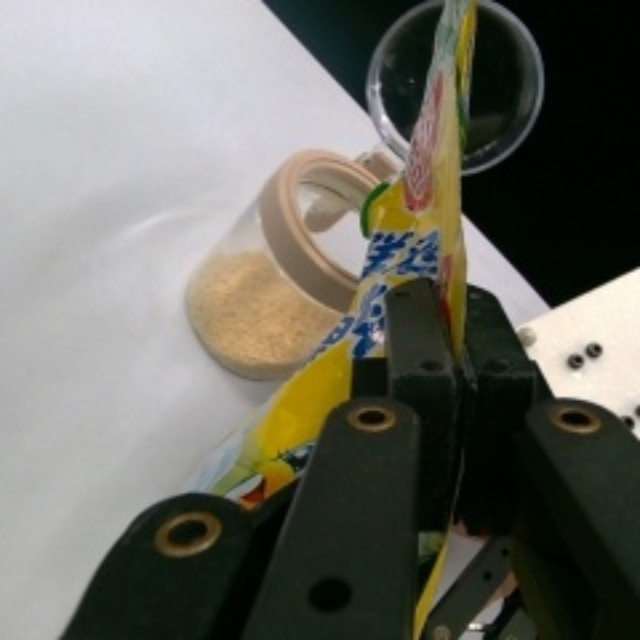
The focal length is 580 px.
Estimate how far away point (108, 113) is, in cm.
32.2
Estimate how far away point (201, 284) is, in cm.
29.4
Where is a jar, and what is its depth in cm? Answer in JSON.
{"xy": [273, 281], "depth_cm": 25.0}
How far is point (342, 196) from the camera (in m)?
0.290
